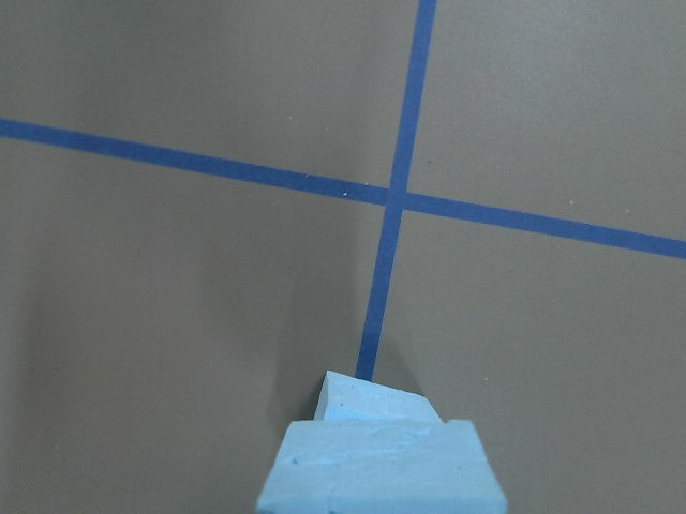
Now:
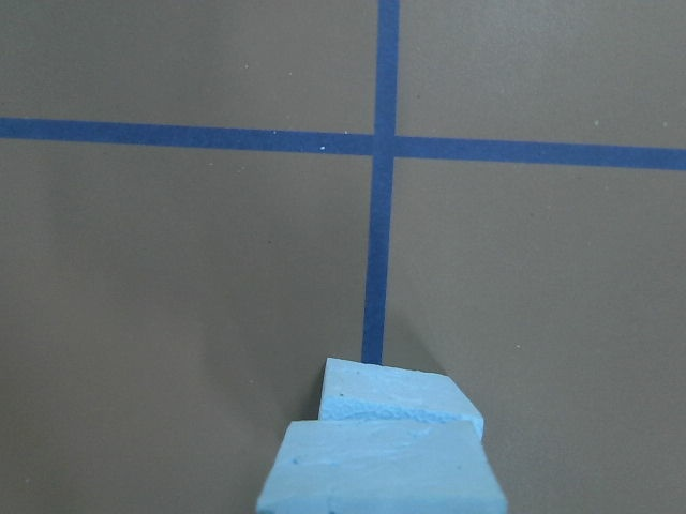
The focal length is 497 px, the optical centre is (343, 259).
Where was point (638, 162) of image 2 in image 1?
[601, 238]
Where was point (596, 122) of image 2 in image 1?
[571, 202]
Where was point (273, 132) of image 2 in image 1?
[305, 175]
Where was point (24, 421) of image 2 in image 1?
[60, 392]
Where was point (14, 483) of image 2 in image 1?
[44, 445]
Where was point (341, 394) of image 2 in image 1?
[340, 404]
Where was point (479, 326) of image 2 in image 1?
[456, 357]
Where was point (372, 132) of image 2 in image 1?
[387, 186]
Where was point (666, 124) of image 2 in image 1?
[628, 211]
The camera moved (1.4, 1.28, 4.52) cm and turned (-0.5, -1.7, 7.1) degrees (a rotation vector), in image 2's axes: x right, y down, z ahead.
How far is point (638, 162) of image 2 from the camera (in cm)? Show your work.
In image 1: (601, 238)
Lens distortion: small
Corrected for the turn = (601, 238) rotated by (0.5, 1.7, -7.1) degrees = (615, 200)
Shift in y = 200 - 162 = 38 px
Pixels from centre = 200 - 259 = -59 px
Depth = (focal length * move down - pixels from centre * move ahead) / shift = (497 * 1.28 - (-59) * 4.52) / 38 = (636.16 - (-266.68)) / 38 = 902.84 / 38 = 23.8 cm
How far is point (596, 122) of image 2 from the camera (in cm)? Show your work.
In image 1: (571, 202)
Lens distortion: small
Corrected for the turn = (571, 202) rotated by (0.5, 1.7, -7.1) degrees = (580, 168)
Shift in y = 168 - 122 = 46 px
Pixels from centre = 168 - 259 = -91 px
Depth = (focal length * move down - pixels from centre * move ahead) / shift = (497 * 1.28 - (-91) * 4.52) / 46 = (636.16 - (-411.32)) / 46 = 1047.48 / 46 = 22.8 cm
